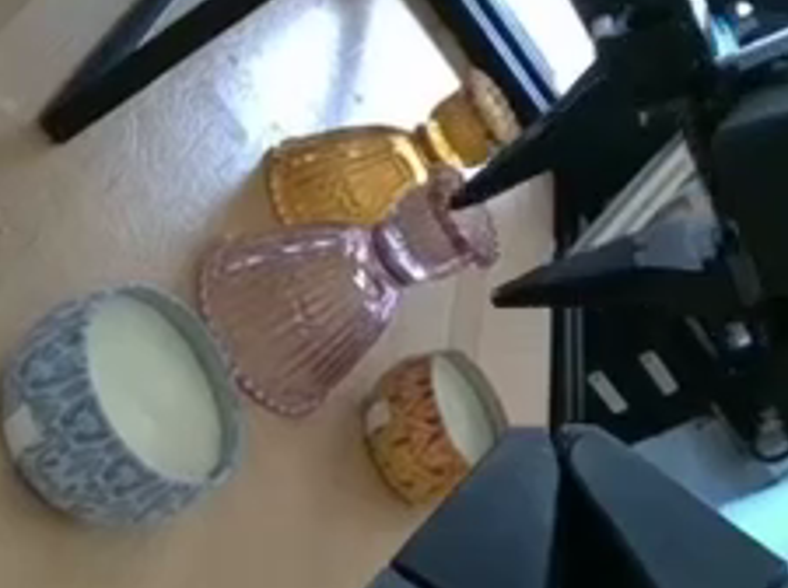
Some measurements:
**Question:** Would nudging the camera leftward bring the round cream-filled candle holder @ <124, 411> closer to the middle of the view?
**Answer:** yes

**Question:** If the goal is to get the round cream-filled candle holder @ <124, 411> farther from the photo's vertical midline, should I tap its right or left side?
**Answer:** right

